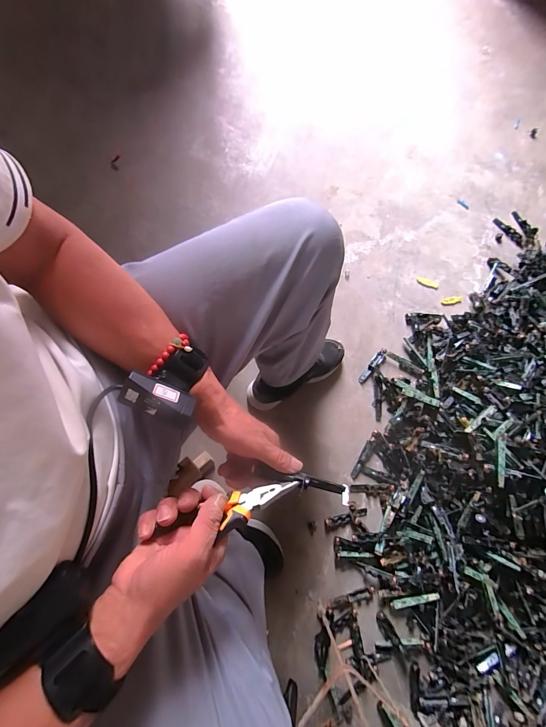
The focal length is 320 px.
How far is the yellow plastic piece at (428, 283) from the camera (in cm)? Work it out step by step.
Endpoints: (416, 280), (438, 286)
True size ≈ 6.6 cm
Size in the image = √((438 − 416)² + (286 − 280)²) = 23 px
Depth = focal length × true size ÷ size in the image = 320 × 6.6 ÷ 23 = 91.8 cm
